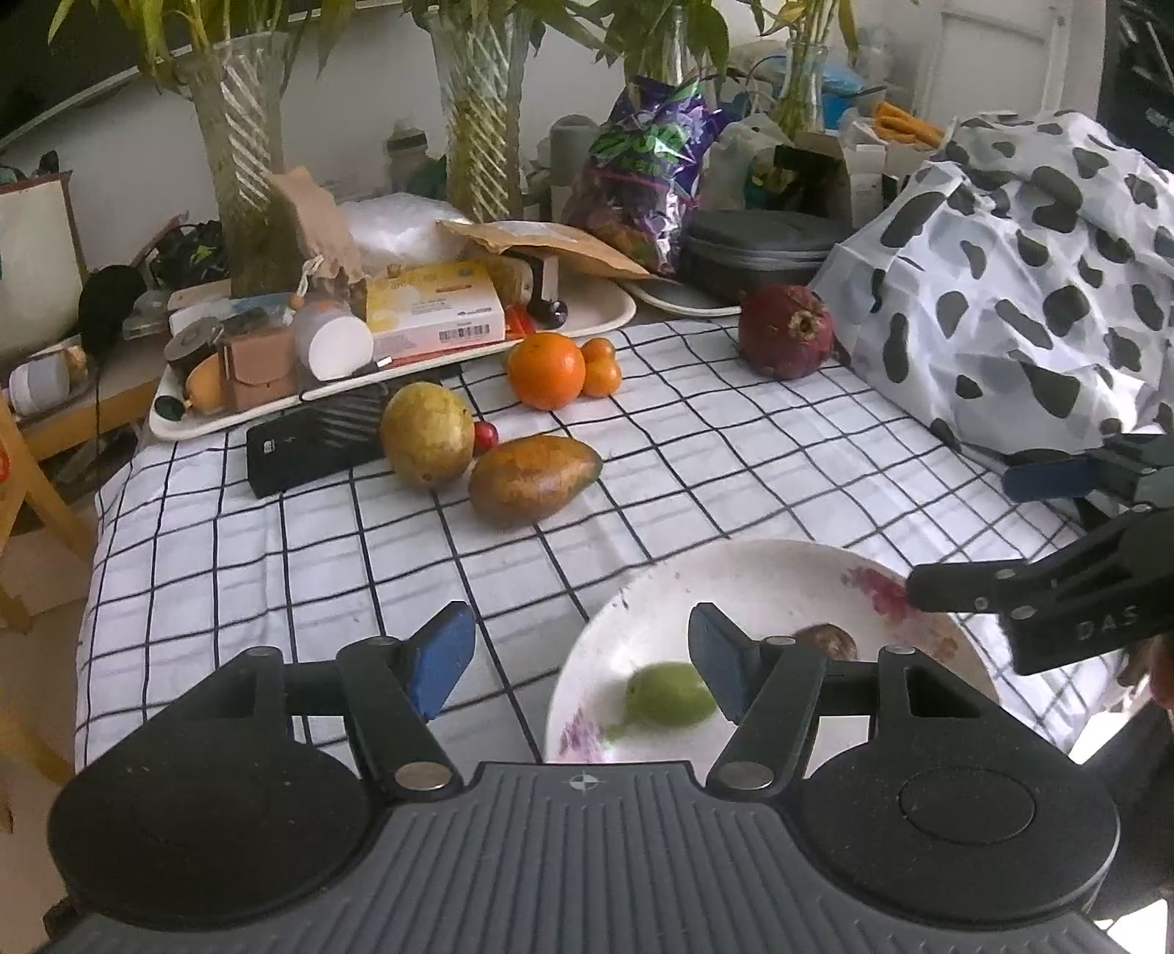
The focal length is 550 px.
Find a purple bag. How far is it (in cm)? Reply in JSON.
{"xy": [638, 169], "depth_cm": 44.6}
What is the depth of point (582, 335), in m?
0.426
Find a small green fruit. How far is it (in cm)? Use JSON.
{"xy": [672, 694], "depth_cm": 19.6}
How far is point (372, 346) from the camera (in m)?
0.378
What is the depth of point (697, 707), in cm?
19.7
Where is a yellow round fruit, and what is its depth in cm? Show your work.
Location: (425, 434)
Endpoints: (417, 489), (438, 384)
Span in the image = √((438 − 417)² + (489 − 384)²) = 107 px
Actual span ≈ 6.0 cm
Depth = focal length × actual span ÷ span in the image = 550 × 6.0 ÷ 107 = 30.8 cm
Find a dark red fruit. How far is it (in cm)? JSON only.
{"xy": [785, 340], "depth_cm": 38.0}
